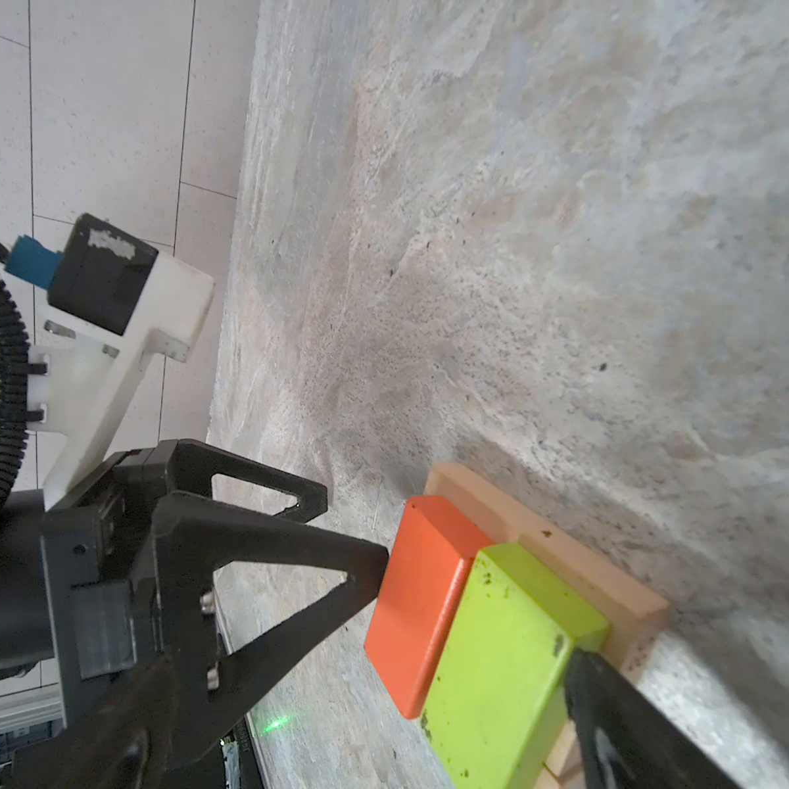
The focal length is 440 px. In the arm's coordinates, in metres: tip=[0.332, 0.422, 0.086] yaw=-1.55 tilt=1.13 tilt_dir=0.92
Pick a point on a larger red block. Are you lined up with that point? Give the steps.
Larger red block: pixel (440, 540)
Going straight down, the gripper lands at: (485, 645)
Gap right in the image ≈ -0.015 m
Gap up in the image ≈ 0.023 m
Image right, in the arm's axes = (cos(yaw), sin(yaw)) = (cos(-1.55), sin(-1.55)) = (0.021, -1.000)
Image up, in the arm's axes = (-sin(yaw), cos(yaw)) = (1.000, 0.021)
Move = gap right × image right + gap up × image up = -0.015 × (0.021, -1.000) + 0.023 × (1.000, 0.021) = (0.023, 0.015) m
Target = tip + move = (0.332, 0.422) + (0.023, 0.015) = (0.355, 0.437) m
Length of the move = √(0.023² + 0.015²) = 0.027 m
Lined up (within 0.02 m)? 0.027 ≥ 0.02, so no
